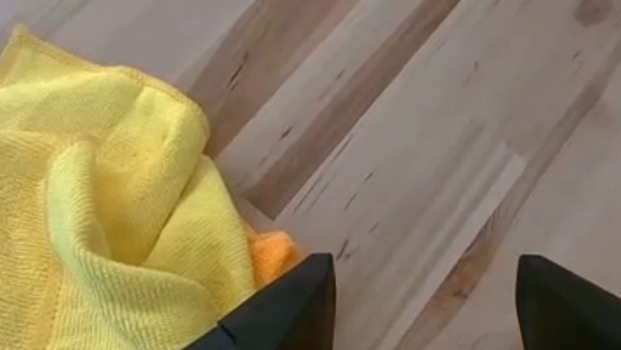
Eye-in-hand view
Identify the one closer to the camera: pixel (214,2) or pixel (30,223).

I'd say pixel (30,223).

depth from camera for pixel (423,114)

Looks like 31.1 centimeters.

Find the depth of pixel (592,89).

31.4 centimeters, roughly.

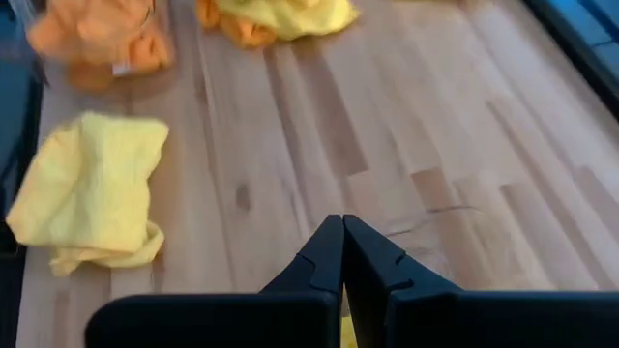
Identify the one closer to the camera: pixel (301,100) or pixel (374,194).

I'd say pixel (374,194).

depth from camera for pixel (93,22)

Looks like 38.6 centimeters.

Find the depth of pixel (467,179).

37.0 centimeters, roughly.

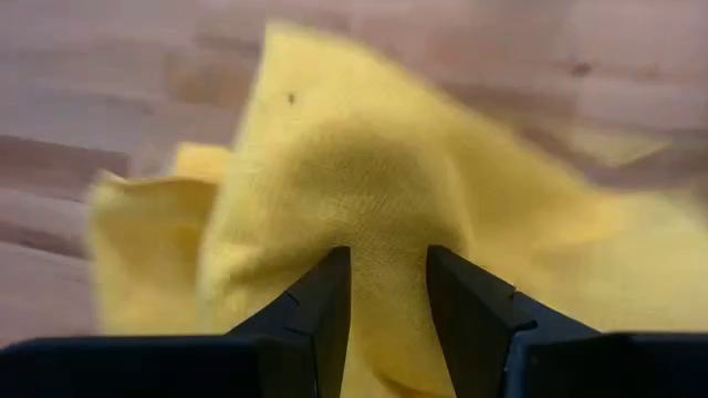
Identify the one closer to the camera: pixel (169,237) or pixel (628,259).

I'd say pixel (169,237).

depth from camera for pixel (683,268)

Looks like 19.7 centimeters.

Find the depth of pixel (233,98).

25.9 centimeters, roughly.

